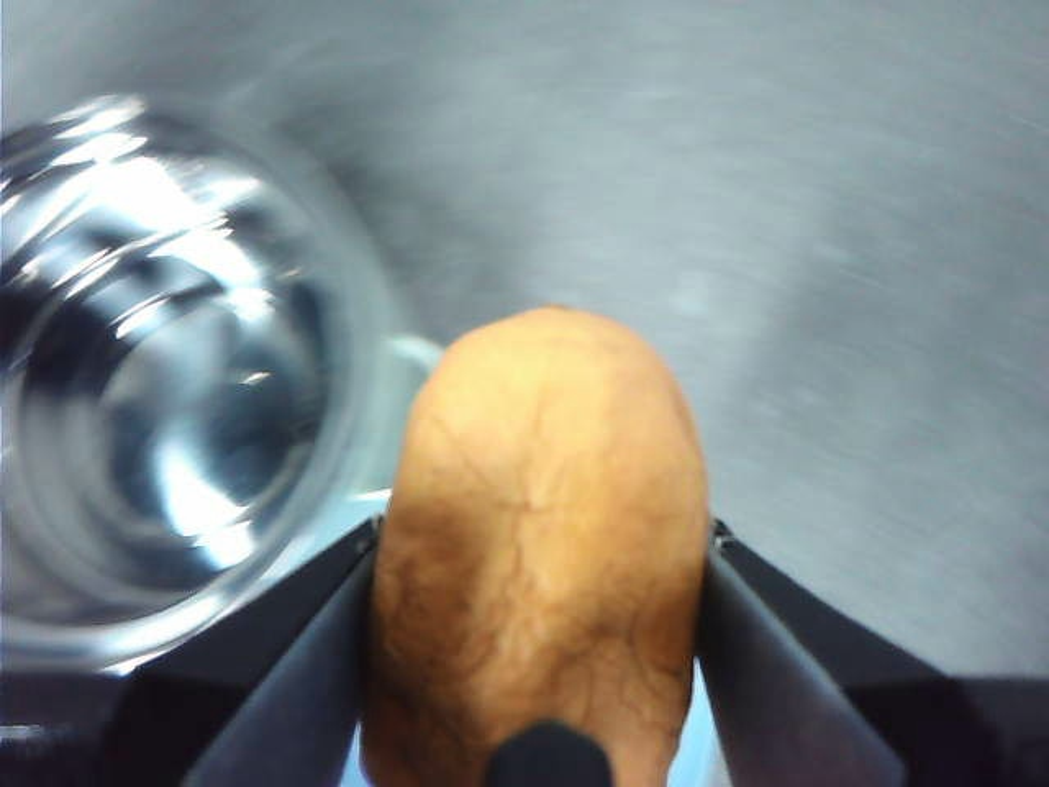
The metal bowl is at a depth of 42.3 cm.
